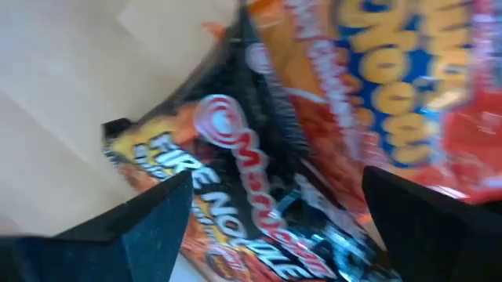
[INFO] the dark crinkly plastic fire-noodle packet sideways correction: left by 0.004 metres
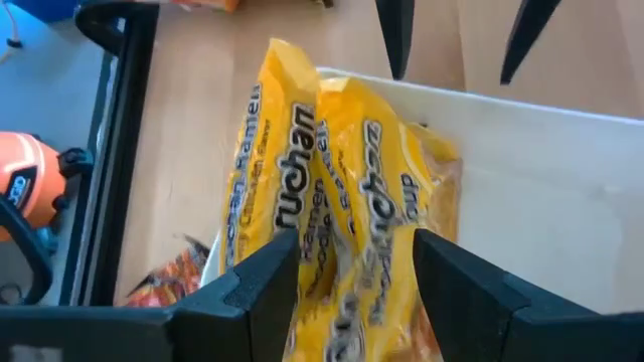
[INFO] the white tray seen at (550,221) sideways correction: right by 0.121 metres
